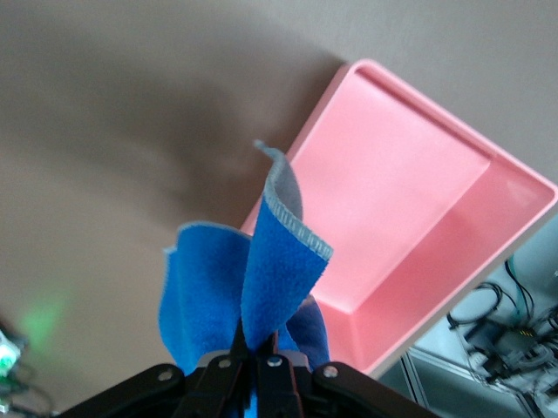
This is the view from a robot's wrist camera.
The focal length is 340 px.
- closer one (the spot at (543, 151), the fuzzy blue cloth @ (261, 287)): fuzzy blue cloth @ (261, 287)
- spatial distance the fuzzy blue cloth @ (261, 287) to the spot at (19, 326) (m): 0.63
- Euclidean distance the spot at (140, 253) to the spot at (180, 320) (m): 0.35
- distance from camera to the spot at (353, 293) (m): 0.51
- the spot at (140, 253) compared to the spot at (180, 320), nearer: spot at (180, 320)
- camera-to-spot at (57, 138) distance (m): 0.41
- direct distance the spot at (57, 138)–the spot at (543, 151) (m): 0.59
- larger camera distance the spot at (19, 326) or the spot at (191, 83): spot at (19, 326)
